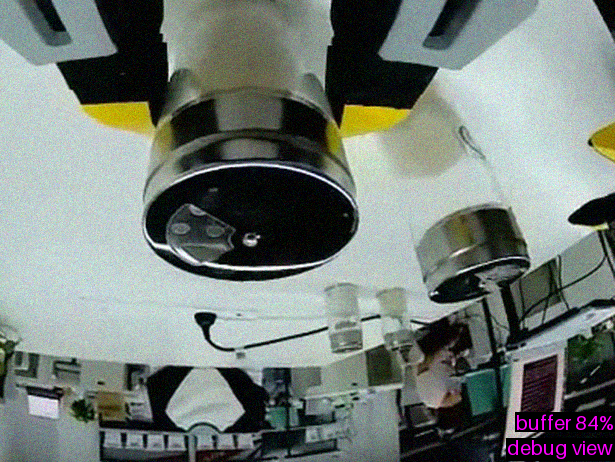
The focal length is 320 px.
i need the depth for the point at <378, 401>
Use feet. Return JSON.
{"estimate_ft": 18.0}

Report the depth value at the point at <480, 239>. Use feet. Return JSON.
{"estimate_ft": 0.4}

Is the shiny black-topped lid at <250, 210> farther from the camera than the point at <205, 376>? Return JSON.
{"estimate": false}

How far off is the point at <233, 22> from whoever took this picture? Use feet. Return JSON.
{"estimate_ft": 0.3}

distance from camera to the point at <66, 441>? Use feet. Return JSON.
{"estimate_ft": 9.2}

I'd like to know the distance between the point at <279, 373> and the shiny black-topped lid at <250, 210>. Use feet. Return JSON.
{"estimate_ft": 14.0}

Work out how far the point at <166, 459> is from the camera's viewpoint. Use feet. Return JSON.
{"estimate_ft": 11.2}

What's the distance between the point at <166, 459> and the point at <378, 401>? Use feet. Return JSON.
{"estimate_ft": 13.2}

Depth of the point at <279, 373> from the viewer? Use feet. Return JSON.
{"estimate_ft": 12.8}

